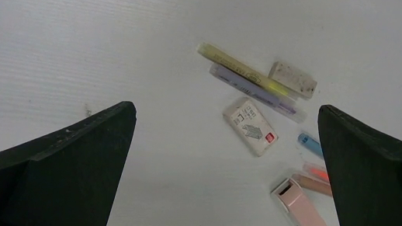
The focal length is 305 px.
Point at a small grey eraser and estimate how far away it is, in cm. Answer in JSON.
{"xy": [292, 79], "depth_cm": 32.4}
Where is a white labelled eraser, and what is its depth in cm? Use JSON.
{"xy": [251, 127], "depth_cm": 30.2}
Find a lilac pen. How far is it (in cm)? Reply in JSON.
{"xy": [258, 95], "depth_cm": 31.2}
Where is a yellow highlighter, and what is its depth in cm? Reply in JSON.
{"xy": [237, 68], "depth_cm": 30.4}
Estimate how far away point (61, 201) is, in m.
0.089
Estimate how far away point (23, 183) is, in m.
0.073
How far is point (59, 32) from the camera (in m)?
0.255
